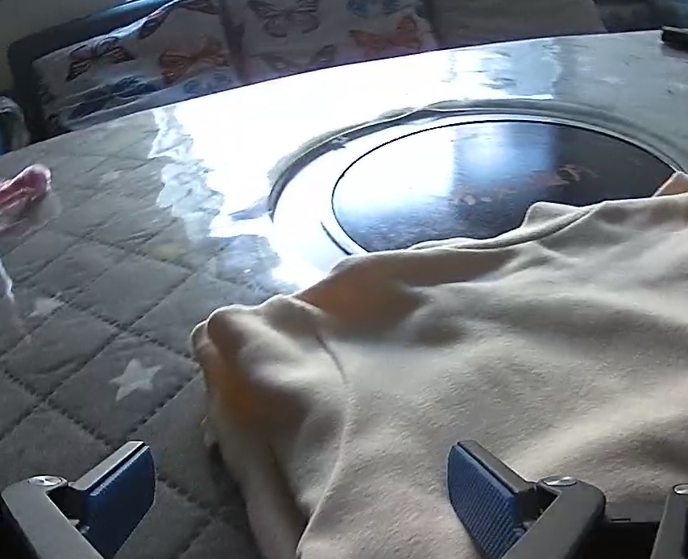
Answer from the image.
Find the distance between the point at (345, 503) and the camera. ~15.1 centimeters
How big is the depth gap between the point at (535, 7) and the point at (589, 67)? ~124.4 centimeters
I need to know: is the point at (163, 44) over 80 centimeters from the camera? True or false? true
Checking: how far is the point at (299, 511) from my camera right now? ~16.8 centimeters
